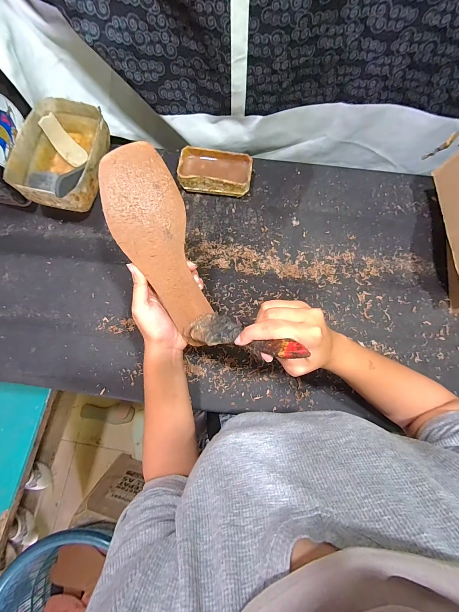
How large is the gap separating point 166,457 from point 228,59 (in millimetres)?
659

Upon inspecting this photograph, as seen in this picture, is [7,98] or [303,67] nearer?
[7,98]

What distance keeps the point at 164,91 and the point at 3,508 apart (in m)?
1.037

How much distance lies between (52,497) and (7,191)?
53.92 inches

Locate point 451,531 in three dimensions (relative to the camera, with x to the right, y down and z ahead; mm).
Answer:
(149, 151, 181)

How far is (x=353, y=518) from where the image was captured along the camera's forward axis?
0.645ft

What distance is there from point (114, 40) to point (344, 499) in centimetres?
74.8

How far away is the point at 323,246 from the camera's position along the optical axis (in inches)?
20.17

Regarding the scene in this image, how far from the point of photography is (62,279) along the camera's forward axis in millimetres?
469

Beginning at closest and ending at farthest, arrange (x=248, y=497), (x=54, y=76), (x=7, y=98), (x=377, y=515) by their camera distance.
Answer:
(x=377, y=515)
(x=248, y=497)
(x=7, y=98)
(x=54, y=76)

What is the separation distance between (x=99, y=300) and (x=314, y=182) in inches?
17.70

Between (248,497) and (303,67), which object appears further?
(303,67)

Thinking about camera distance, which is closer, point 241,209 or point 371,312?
point 371,312

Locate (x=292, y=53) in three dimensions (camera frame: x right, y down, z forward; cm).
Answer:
(11.4, -45.5, 48.4)

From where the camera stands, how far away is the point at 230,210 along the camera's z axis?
0.508m

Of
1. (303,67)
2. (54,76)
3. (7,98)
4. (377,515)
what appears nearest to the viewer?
(377,515)

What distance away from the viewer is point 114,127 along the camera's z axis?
708 mm

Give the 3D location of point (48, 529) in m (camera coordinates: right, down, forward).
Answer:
(-0.807, 0.995, 1.202)

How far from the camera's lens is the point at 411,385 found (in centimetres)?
33.8

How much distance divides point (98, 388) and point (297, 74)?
68.6 cm

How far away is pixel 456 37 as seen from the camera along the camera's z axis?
1.553 feet

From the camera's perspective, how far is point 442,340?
0.447 m

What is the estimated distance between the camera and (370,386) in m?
0.319
